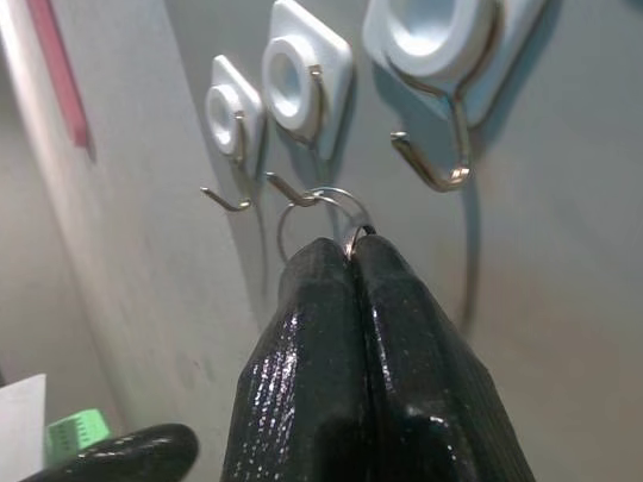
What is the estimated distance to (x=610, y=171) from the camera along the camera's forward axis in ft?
0.267

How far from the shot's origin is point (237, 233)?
0.250 meters

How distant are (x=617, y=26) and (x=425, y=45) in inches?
1.45

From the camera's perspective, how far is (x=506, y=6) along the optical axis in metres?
0.088

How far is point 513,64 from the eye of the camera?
9.1cm

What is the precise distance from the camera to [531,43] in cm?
8.6

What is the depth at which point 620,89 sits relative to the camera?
7.6 centimetres

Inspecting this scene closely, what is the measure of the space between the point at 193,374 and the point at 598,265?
481 mm

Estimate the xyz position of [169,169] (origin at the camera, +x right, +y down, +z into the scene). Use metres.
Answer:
(-0.105, -0.049, 0.331)

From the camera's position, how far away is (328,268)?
8.1cm

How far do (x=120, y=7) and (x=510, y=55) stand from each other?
0.956 feet

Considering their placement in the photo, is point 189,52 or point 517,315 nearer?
point 517,315

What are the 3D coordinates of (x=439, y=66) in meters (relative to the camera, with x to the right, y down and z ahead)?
(0.024, -0.035, 0.098)

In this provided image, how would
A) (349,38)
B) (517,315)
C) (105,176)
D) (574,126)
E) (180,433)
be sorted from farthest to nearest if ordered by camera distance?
(105,176) → (180,433) → (349,38) → (517,315) → (574,126)

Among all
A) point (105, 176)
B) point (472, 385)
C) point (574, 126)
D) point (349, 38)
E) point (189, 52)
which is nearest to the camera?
point (472, 385)

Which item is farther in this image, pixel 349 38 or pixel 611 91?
pixel 349 38

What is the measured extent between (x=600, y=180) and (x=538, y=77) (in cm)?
2.1

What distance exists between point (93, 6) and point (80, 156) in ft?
1.254

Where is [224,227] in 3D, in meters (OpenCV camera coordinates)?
(-0.054, -0.007, 0.266)

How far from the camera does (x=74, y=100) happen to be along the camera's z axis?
565 millimetres

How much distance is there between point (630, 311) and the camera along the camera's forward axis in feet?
0.278

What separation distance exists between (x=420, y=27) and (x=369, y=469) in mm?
86

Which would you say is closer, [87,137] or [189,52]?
[189,52]
